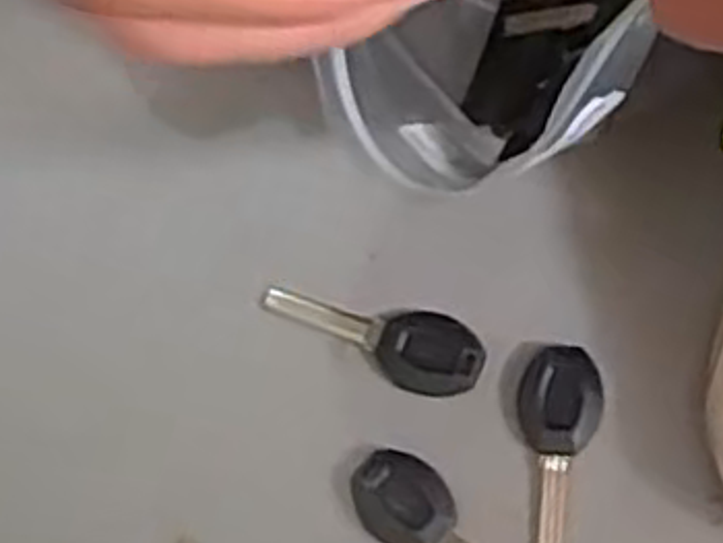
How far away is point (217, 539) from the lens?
0.40m

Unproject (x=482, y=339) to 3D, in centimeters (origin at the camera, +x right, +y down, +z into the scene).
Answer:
(3.8, 2.2, 40.1)

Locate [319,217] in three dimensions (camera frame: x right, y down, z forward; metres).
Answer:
(-0.013, -0.018, 0.428)

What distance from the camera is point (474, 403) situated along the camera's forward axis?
1.303 ft

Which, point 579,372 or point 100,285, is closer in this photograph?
point 579,372

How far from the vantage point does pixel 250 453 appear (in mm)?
409

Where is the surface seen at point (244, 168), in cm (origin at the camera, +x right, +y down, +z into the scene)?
(-3.9, -3.5, 44.2)

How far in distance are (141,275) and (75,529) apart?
85 millimetres

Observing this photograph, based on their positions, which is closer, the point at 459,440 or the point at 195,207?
the point at 459,440

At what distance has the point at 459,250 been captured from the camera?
0.41 meters

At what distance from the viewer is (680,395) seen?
0.40m

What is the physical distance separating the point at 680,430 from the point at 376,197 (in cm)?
12.5

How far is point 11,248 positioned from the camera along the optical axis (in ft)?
1.48

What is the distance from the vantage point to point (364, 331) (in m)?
0.41

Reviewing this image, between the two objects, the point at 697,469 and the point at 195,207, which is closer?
the point at 697,469

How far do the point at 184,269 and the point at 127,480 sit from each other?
0.234ft

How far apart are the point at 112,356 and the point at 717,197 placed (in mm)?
205

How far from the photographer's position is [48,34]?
0.46 metres

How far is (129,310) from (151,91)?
7.8 centimetres

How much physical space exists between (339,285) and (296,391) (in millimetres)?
37

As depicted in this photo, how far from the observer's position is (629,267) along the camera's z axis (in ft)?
1.33
